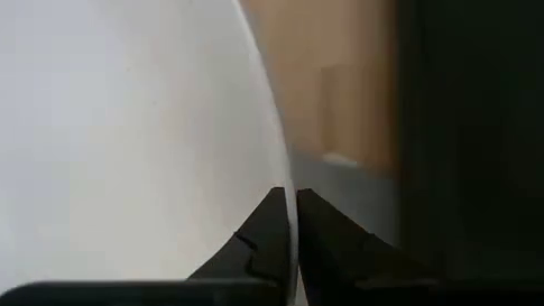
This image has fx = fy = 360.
How far do you reckon the spot at <340, 29> is from the spot at <475, 8>, in metres? Leave out the unit.

0.080

How far do you reckon the spot at <301, 209> is from the spot at <378, 54>, in metres? Leave out the unit.

0.169

How far do you reckon the spot at <421, 163> is from the spot at <67, 63>, in metres? Leave out the unit.

0.186

What's the depth of the spot at <378, 54> in this frame, in metres? Leave out the unit.

0.229

Between the spot at <67, 63> and the spot at <301, 209>, which is nearer the lens?

spot at <301, 209>

